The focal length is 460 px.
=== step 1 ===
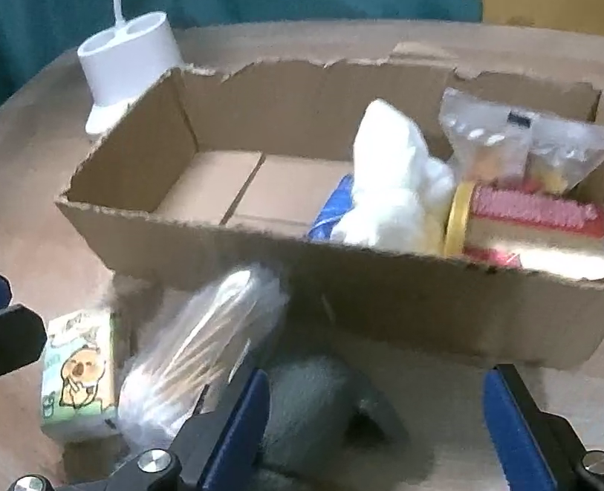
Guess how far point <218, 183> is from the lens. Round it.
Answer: ~29 cm
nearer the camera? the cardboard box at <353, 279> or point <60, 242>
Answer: The cardboard box at <353, 279>
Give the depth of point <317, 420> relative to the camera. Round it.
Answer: ~15 cm
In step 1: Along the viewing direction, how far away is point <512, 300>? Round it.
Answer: ~14 cm
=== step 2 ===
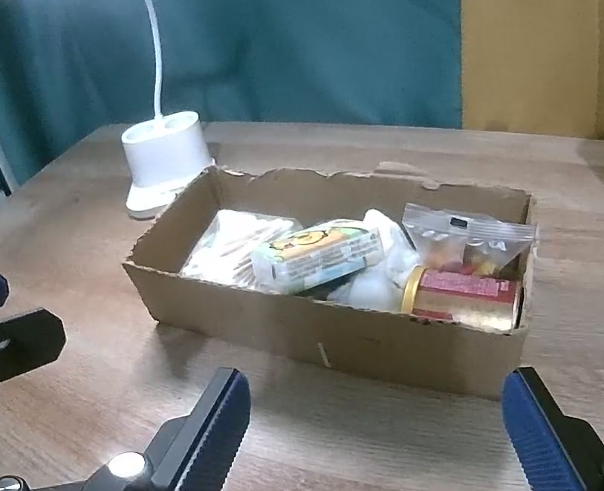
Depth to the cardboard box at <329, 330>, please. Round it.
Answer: ~24 cm
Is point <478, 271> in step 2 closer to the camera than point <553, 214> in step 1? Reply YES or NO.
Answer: NO
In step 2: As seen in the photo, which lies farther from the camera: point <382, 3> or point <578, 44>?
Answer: Point <382, 3>
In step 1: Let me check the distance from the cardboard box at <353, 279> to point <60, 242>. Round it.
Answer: ~24 cm
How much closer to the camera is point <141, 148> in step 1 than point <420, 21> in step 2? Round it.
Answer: 19 cm
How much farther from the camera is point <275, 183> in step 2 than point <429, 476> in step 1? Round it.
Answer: 20 cm
